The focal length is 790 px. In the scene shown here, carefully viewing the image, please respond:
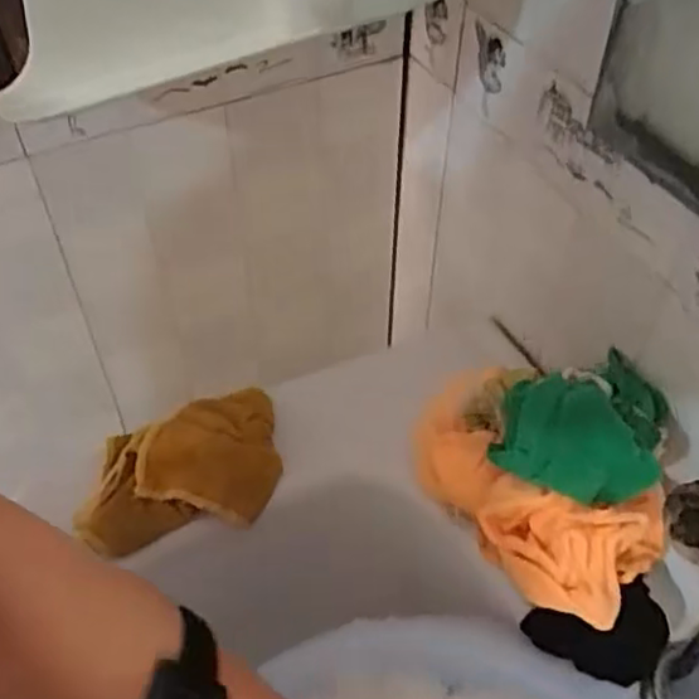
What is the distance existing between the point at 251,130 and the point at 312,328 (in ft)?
0.702

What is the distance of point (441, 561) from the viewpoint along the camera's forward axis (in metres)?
0.527

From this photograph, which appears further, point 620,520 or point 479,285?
point 479,285

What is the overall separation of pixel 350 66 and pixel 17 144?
253mm

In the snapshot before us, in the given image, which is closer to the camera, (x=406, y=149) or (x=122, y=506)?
(x=122, y=506)

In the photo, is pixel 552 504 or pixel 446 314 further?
pixel 446 314

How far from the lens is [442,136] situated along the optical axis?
2.055 ft

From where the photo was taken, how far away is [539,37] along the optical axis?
47.5cm

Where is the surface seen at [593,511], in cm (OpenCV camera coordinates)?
(12.9, 8.5, 44.2)

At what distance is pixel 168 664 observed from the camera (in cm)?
34.2

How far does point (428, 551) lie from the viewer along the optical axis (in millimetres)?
530

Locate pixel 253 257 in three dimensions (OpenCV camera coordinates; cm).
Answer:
(-8.4, -8.1, 67.7)

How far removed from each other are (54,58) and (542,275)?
369mm

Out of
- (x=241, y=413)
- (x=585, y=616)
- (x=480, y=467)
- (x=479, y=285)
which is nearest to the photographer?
(x=585, y=616)

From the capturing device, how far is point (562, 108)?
1.584 ft

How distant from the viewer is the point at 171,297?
27.03 inches

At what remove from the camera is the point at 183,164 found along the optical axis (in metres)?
0.590

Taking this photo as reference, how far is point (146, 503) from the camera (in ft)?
1.720

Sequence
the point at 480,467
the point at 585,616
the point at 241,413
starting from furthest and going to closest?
the point at 241,413
the point at 480,467
the point at 585,616

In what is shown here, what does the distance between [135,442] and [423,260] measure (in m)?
0.306

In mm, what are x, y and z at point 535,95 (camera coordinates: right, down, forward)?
(116, -161, 502)

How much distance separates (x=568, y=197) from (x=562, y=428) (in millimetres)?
166
